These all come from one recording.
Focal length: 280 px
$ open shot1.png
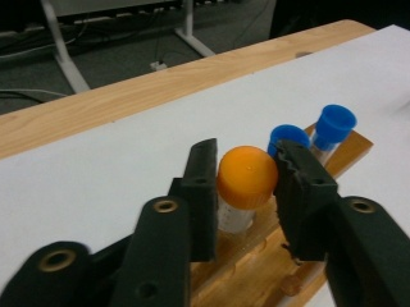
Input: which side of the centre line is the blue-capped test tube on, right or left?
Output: Right.
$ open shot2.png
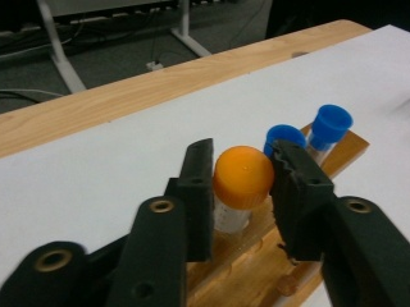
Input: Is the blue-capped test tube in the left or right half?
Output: Right.
